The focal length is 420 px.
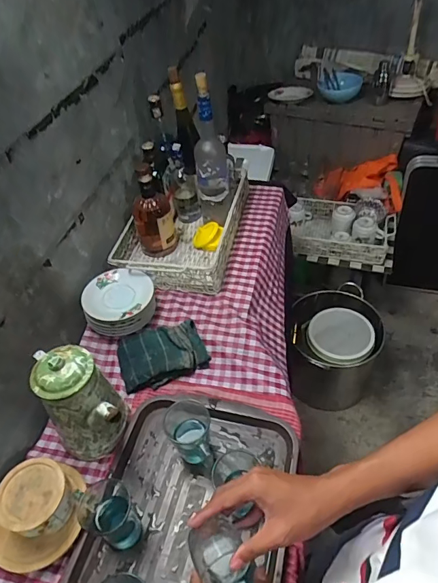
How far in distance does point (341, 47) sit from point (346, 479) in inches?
67.73

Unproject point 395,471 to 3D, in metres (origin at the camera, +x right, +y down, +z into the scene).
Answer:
(0.173, 0.177, 0.410)

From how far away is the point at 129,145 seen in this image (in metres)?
1.016

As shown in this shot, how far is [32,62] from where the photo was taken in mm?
677

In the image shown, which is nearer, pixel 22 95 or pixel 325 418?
pixel 22 95

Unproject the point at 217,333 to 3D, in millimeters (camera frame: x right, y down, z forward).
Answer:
(-2, 89, 870)

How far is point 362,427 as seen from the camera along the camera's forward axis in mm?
1516

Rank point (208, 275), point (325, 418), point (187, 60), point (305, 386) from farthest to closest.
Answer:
point (305, 386) > point (325, 418) > point (187, 60) > point (208, 275)

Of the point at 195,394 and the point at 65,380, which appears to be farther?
the point at 195,394

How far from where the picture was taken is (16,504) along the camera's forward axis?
1.968 ft

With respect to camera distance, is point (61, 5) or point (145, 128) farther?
point (145, 128)

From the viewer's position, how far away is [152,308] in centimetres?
93.1

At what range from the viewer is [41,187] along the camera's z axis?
74.1cm

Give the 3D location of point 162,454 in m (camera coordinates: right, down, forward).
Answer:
(-0.100, 0.288, 0.739)

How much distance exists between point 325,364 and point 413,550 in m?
1.068

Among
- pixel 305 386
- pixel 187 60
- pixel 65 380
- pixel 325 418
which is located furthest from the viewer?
pixel 305 386

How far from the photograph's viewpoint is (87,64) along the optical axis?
808mm

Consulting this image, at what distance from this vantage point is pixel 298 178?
191.1cm

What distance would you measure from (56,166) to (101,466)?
550mm

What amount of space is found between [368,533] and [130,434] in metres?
0.451

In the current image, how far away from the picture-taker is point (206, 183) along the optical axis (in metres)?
1.000

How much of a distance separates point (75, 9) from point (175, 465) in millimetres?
831

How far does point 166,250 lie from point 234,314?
263mm
